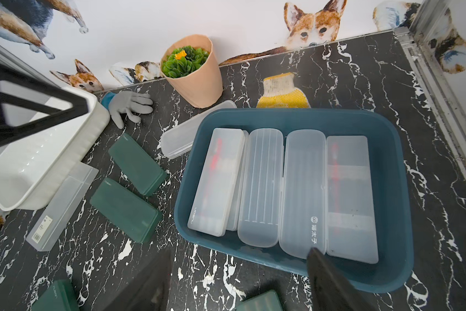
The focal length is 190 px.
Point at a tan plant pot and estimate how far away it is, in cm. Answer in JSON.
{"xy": [200, 87], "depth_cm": 44.1}
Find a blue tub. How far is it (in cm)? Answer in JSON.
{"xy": [378, 278], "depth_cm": 24.3}
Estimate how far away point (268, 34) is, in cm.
52.7
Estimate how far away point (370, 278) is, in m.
0.244
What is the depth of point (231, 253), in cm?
28.6
